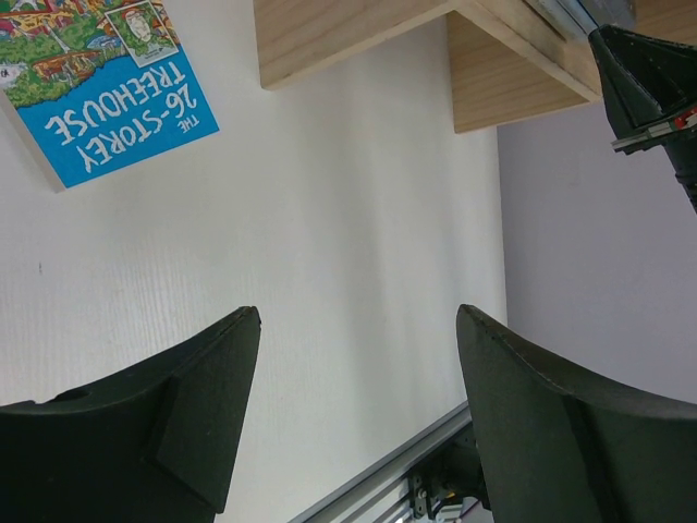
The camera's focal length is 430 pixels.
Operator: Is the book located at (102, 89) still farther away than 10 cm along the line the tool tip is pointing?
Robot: Yep
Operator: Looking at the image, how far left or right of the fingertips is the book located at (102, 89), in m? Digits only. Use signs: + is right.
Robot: -0.174
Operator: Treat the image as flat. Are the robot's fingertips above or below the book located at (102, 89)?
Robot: Below
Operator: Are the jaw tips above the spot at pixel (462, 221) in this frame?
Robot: Nope
